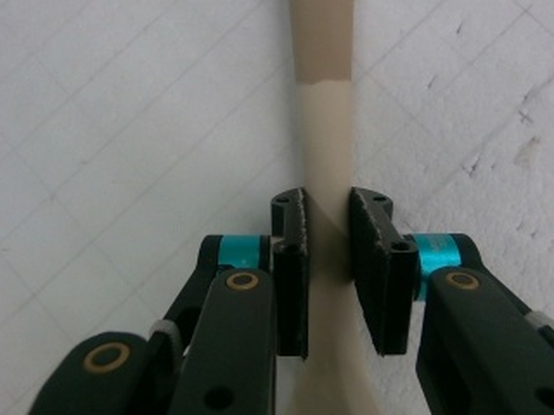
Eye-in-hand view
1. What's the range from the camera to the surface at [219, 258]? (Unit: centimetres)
7.6 cm
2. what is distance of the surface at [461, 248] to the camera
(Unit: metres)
0.074 m
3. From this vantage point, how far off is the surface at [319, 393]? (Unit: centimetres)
9.2 cm
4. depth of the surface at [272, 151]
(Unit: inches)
4.4 in
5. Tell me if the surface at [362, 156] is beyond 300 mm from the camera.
no
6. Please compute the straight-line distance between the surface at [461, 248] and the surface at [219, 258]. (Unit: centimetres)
4.9 cm
